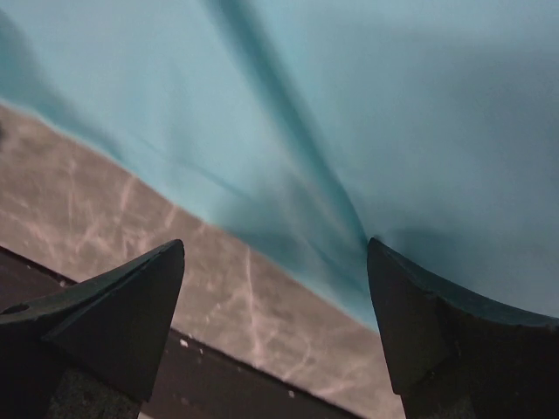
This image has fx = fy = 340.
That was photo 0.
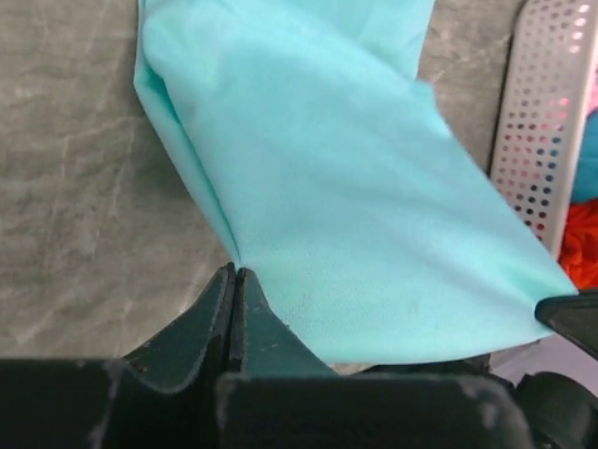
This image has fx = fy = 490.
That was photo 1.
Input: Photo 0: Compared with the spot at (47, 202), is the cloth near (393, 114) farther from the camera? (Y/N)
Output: N.
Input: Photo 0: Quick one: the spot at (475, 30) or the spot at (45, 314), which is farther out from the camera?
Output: The spot at (475, 30).
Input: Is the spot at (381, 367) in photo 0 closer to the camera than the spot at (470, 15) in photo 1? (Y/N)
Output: Y.
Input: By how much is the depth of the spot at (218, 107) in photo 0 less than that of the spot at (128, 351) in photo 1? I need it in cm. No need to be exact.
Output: 12 centimeters.
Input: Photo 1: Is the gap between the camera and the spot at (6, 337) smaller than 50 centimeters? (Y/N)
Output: Y.
